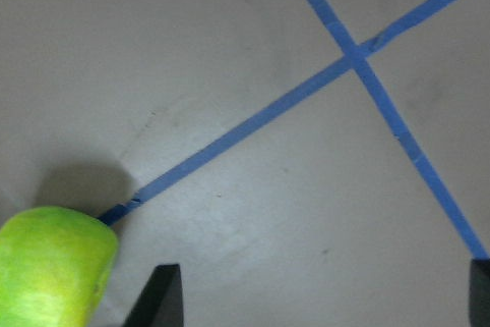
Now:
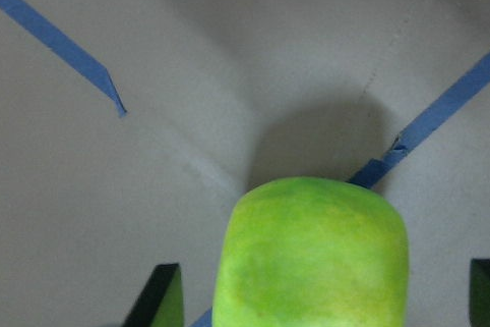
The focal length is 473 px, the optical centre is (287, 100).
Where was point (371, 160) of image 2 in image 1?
[117, 204]
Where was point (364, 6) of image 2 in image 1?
[123, 111]
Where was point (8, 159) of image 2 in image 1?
out of view
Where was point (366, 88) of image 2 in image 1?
[119, 159]
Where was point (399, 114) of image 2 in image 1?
[138, 179]
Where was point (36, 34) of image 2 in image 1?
out of view
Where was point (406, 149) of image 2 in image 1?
[140, 201]
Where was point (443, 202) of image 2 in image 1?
[160, 239]
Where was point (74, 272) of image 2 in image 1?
out of view
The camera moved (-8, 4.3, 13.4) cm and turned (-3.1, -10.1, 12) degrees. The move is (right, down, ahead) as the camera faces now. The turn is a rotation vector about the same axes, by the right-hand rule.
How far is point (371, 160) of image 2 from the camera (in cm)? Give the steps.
In image 1: (117, 204)
Lens distortion: small
With the camera's turn undone = (117, 204) rotated by (3.1, 10.1, -12) degrees = (228, 197)
Disparity in x = 228 − 371 = -143 px
Pixels from centre = 228 − 287 = -59 px
Depth = (focal length × move right − pixels from centre × move ahead) / disparity = (473 × (-8) − (-59) × 13.4) / (-143) = (-3784 − (-790.6)) / (-143) = -2993.4 / (-143) = 20.9 cm
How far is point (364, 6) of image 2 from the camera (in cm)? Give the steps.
In image 1: (123, 111)
Lens distortion: small
With the camera's turn undone = (123, 111) rotated by (3.1, 10.1, -12) degrees = (214, 109)
Disparity in x = 214 − 364 = -150 px
Pixels from centre = 214 − 287 = -73 px
Depth = (focal length × move right − pixels from centre × move ahead) / disparity = (473 × (-8) − (-73) × 13.4) / (-150) = (-3784 − (-978.2)) / (-150) = -2805.8 / (-150) = 18.7 cm
